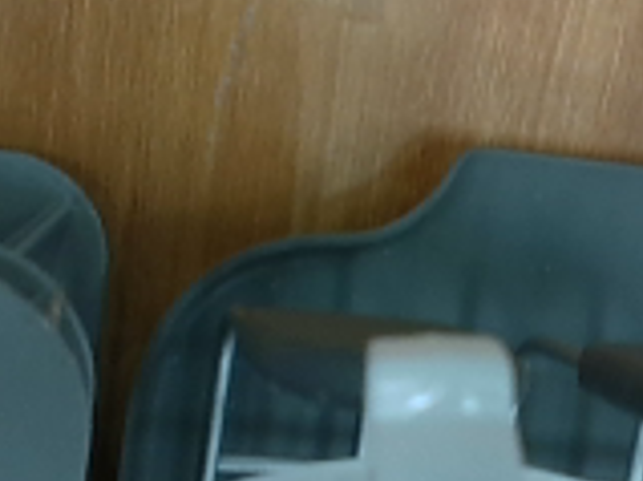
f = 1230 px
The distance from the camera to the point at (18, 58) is 27.9 centimetres.
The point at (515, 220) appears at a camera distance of 28.2 centimetres.
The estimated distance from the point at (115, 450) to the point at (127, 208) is 5.7 centimetres.
